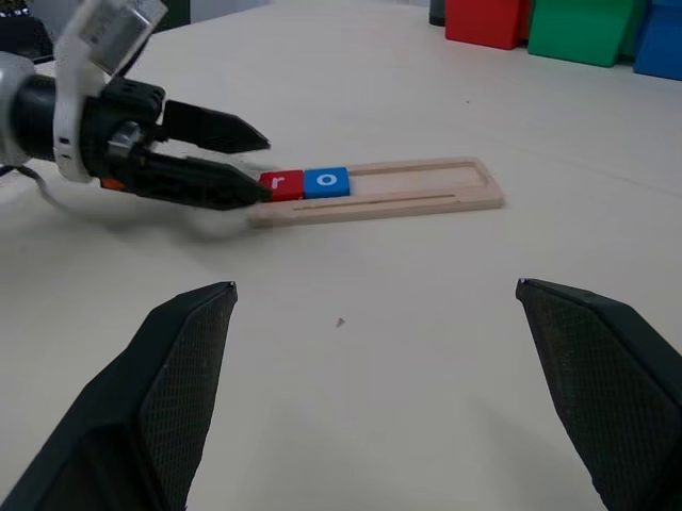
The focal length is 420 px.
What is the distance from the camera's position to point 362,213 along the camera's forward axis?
0.852ft

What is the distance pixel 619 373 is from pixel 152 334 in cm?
7.7

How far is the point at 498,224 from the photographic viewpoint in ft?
0.839

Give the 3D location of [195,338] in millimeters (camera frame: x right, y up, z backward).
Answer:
(-25, -15, -76)

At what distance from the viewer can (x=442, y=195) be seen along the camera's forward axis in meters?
0.269

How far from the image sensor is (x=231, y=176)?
23.0 cm

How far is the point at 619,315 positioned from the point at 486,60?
1.745 ft

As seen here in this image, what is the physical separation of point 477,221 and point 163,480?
23.2cm

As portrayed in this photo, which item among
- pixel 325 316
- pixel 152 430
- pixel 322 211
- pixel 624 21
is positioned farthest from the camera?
pixel 624 21

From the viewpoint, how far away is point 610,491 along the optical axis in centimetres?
7.0

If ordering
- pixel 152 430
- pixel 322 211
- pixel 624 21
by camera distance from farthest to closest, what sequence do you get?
1. pixel 624 21
2. pixel 322 211
3. pixel 152 430

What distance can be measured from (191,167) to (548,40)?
19.09 inches

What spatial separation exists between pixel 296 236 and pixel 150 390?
0.190 m

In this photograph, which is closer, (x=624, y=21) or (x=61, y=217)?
(x=61, y=217)

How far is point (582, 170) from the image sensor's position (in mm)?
301

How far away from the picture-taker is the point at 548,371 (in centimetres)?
9.1

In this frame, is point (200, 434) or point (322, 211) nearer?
point (200, 434)

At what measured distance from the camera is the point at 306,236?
9.75 inches

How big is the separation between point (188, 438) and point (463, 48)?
606 mm

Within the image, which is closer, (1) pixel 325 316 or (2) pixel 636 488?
(2) pixel 636 488

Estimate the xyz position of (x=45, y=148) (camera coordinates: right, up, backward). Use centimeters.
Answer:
(-15.7, 5.8, -22.4)

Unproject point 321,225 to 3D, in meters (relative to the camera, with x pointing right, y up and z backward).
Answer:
(-0.009, 0.019, -0.256)

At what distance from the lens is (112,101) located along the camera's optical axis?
223 millimetres
